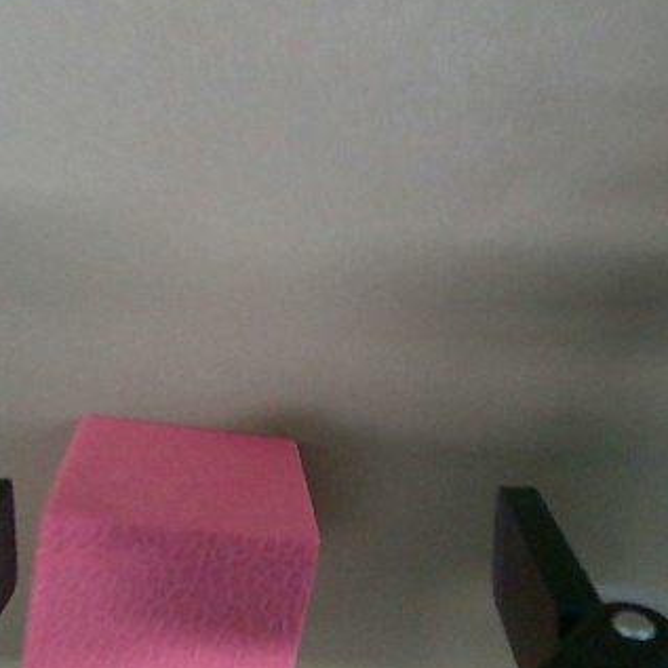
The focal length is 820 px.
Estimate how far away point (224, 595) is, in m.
0.168
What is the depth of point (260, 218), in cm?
22.1
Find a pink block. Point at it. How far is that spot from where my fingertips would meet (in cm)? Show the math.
Where the fingertips would meet: pixel (256, 526), depth ~ 16.4 cm
Pink block: pixel (178, 534), depth ~ 16.5 cm
Ahead = object depth - fingertip depth = 16.5 - 16.4 = 0.1 cm
Right of the fingertips ~ -1.6 cm
Down from the fingertips ~ 0.2 cm
Total distance = sqrt(ahead**2 + right**2 + down**2) = sqrt(0.1**2 + (-1.6)**2 + 0.2**2) = 1.6 cm
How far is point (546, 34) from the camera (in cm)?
22.3
